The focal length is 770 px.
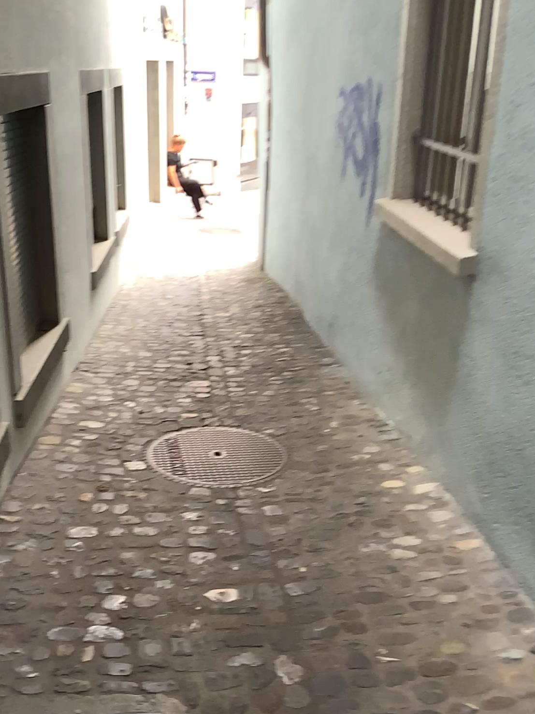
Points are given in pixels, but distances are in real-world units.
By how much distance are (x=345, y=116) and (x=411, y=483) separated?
8.62ft

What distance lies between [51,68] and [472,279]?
2.45m

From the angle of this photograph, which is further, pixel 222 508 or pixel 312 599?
pixel 222 508

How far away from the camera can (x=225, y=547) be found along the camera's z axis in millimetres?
2919

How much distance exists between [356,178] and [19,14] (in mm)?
2236

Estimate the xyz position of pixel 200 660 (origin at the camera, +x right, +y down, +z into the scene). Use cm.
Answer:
(-20, 91, 229)

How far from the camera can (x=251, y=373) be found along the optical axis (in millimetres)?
4869

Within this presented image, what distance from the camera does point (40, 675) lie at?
2168mm

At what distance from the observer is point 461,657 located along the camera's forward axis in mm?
2325

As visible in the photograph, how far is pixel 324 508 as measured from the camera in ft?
10.6

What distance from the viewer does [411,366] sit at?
3847 mm

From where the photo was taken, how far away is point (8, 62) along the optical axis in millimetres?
3140

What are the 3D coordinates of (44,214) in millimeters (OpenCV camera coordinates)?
(-1199, -767, 4124)

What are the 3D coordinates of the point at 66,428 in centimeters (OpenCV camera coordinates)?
(-102, 36, 388)

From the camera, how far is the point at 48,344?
4208mm

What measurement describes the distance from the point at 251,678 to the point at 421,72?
306 centimetres

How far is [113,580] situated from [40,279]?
202cm

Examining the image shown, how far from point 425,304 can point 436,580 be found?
4.64 ft

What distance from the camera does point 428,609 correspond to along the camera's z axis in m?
2.55
